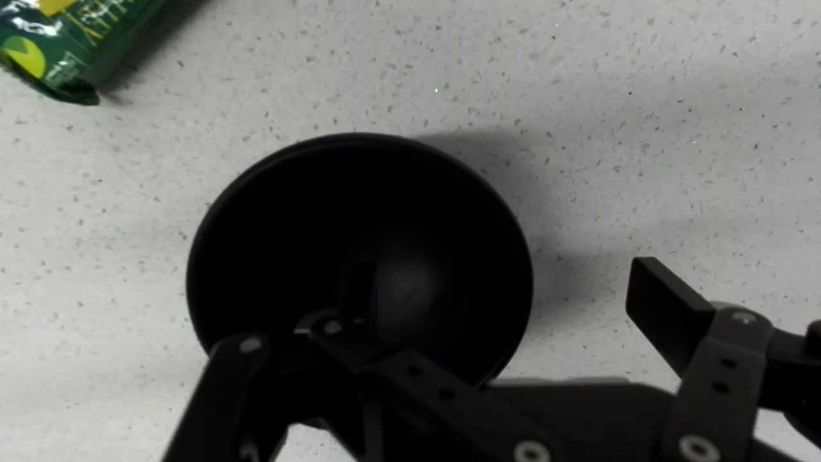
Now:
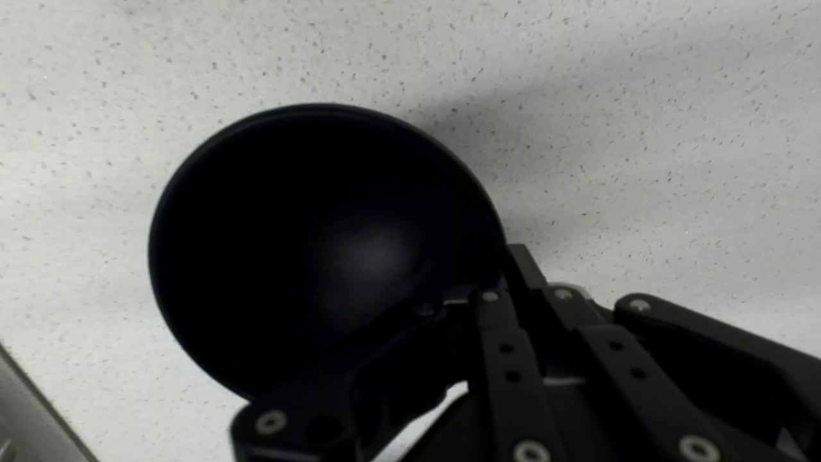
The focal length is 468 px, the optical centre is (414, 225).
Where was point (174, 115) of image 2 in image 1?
[158, 257]
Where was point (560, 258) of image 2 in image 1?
hidden
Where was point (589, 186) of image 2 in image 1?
[635, 343]
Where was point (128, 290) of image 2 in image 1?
[92, 437]
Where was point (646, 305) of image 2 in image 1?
on the gripper
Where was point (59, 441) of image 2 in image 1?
out of view
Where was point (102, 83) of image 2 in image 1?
[78, 221]
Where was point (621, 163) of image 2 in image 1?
hidden
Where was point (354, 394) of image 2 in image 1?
on the gripper
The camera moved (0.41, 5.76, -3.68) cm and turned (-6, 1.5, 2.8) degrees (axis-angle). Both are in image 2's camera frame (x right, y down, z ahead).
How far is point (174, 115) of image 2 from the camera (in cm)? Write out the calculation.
Match in image 1: (158, 257)
Lens distortion: small
With the camera's turn undone = (158, 257) rotated by (6, -1.5, -2.8) degrees = (143, 221)
Parallax in y = 221 - 115 = 106 px
Pixels from centre = 221 - 225 = -4 px
Depth = (focal length * move down - pixels from centre * move ahead) / parallax = (468 * 5.76 - (-4) * (-3.68)) / 106 = (2695.68 - 14.72) / 106 = 2680.96 / 106 = 25.3 cm
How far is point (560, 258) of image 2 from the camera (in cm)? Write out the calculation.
Match in image 1: hidden, so can't triangulate
Depth: about 33.3 cm
